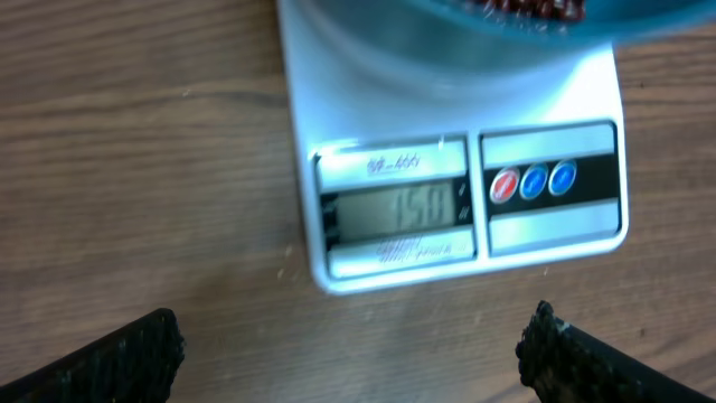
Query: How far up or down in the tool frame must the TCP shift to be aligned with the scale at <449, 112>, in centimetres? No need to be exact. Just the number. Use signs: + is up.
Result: 4
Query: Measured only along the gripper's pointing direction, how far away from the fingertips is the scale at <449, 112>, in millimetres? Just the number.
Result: 93
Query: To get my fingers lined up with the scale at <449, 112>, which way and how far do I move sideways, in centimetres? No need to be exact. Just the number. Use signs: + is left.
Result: -4
